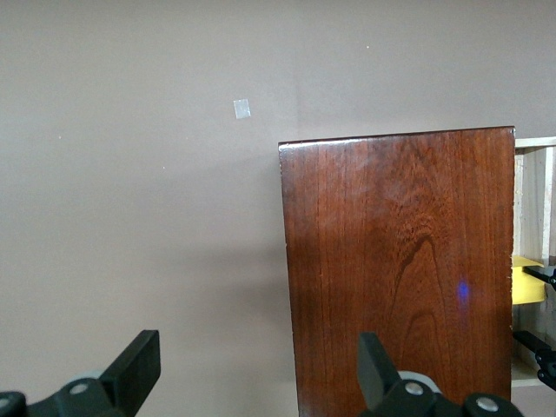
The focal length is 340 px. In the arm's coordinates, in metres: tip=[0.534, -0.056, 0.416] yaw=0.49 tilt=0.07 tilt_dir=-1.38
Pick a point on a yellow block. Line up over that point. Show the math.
Yellow block: pixel (527, 288)
Going straight down, the gripper lands at: (279, 210)
Error right in the image ~ 0.316 m
Error up in the image ~ -0.080 m
Image right, in the arm's axes = (cos(yaw), sin(yaw)) = (cos(0.49), sin(0.49)) = (0.882, 0.471)
Image up, in the arm's axes = (-sin(yaw), cos(yaw)) = (-0.471, 0.882)
Move = error right * image right + error up * image up = 0.316 * (0.882, 0.471) + (-0.080) * (-0.471, 0.882) = (0.316, 0.078) m
Goal = tip + move = (0.534, -0.056) + (0.316, 0.078) = (0.850, 0.022) m
Distance to move = sqrt(0.316**2 + 0.078**2) = 0.325 m
Lined up before the move (within 0.02 m)? 0.325 >= 0.02, so no
